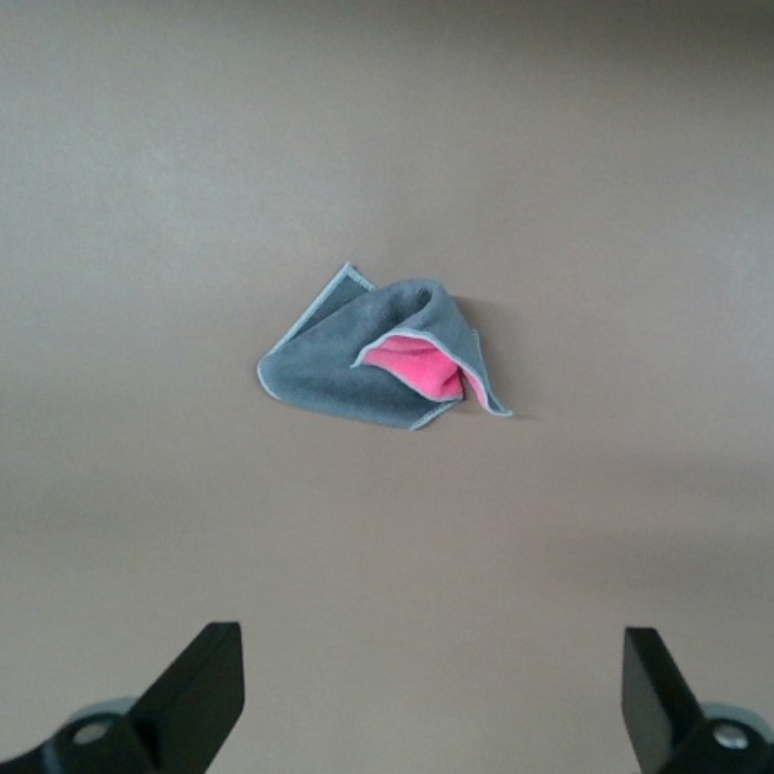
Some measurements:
[request] How much farther forward along the tool axis is the towel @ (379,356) than the fingertips, in centimeters?
[reply] About 36.2 centimetres.
[request] Looking at this frame, should the TCP go left to align with the towel? Return a boolean.
[reply] true
[request] in the cam frame, jaws up or down toward the towel
[reply] Shift up.
